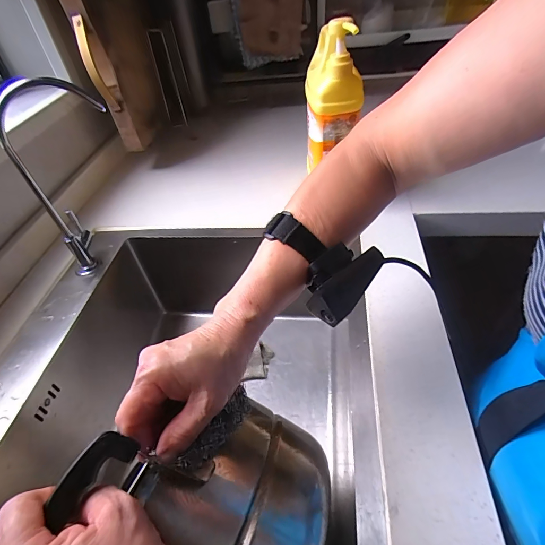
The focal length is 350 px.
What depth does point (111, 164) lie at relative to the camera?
2.457 ft

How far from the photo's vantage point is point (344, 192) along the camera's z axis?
0.925 ft

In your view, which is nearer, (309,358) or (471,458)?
(471,458)

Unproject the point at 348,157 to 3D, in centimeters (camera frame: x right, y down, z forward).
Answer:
(6.2, -9.3, 29.0)

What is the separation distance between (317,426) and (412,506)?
240 millimetres

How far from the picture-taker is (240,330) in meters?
0.254

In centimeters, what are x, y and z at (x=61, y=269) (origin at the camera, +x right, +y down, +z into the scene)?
(-32.4, -0.5, 52.7)

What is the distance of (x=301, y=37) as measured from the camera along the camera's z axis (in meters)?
0.881

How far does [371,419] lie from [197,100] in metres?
0.882

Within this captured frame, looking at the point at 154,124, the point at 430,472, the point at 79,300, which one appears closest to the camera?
the point at 430,472

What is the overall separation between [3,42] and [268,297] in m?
0.679

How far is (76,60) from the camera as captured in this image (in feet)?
1.981

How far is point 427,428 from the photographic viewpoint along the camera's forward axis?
1.057ft

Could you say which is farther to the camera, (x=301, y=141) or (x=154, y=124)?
(x=301, y=141)

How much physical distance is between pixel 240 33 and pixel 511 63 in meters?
0.815

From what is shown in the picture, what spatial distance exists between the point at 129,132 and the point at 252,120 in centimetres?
35.9

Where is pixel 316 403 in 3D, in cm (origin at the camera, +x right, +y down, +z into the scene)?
(6.7, 20.4, 53.9)

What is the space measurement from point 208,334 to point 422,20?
997 mm

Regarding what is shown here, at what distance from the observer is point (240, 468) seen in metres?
0.295

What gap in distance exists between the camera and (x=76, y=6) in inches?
21.65

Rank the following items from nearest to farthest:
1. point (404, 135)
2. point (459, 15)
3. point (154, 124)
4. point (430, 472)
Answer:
point (404, 135)
point (430, 472)
point (154, 124)
point (459, 15)

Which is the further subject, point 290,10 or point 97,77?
point 290,10

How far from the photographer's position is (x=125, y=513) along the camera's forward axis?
0.591 feet
